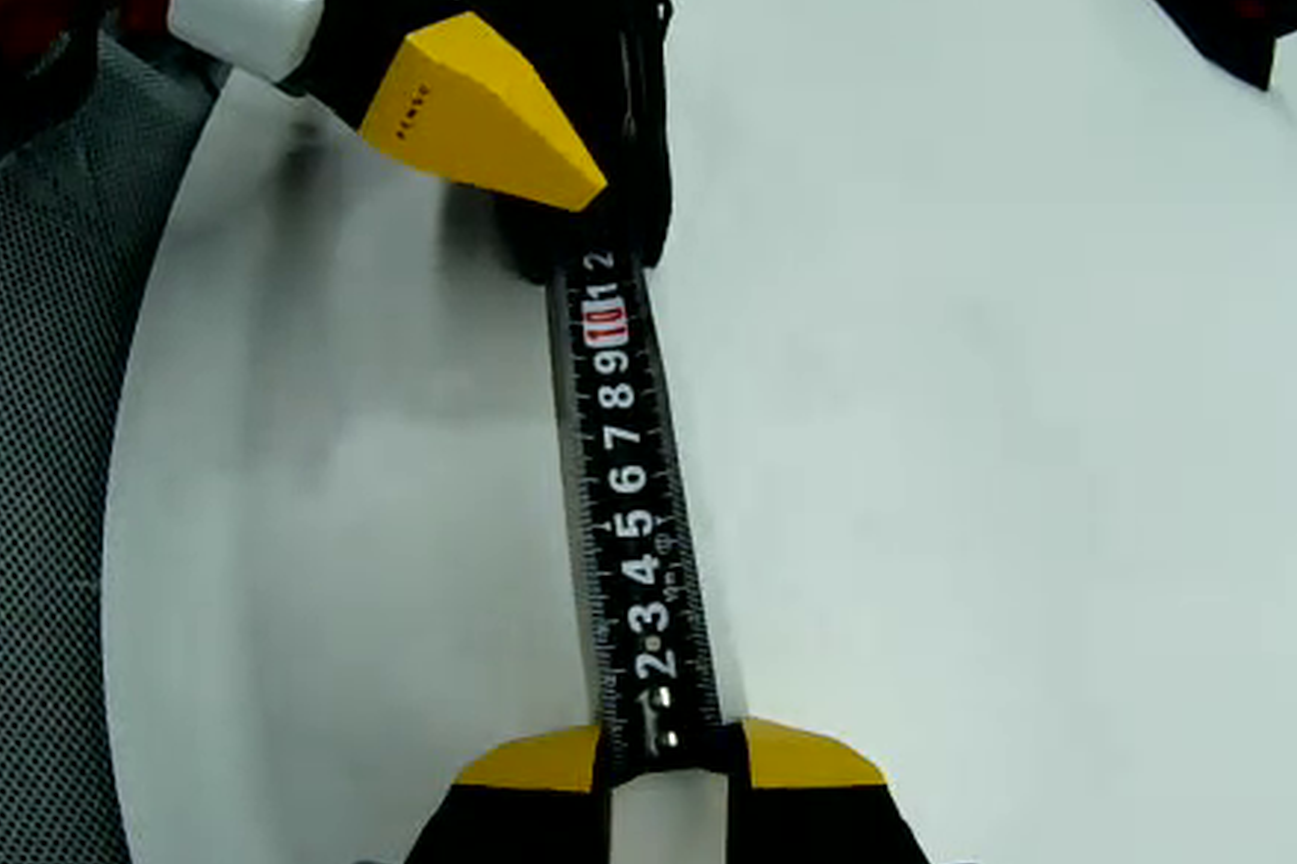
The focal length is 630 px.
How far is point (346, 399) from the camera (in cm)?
15.7
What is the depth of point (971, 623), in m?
0.13
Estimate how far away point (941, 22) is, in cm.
20.9
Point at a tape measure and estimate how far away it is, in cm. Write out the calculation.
Pixel: (635, 555)
Opposite edges: (571, 521), (684, 502)
Size in the image = sqrt((684 - 571)^2 + (521 - 502)^2) = 115 px
Real size ≈ 2.3 cm
Depth = focal length * real size / size in the image = 630 * 2.3 / 115 = 12.6 cm
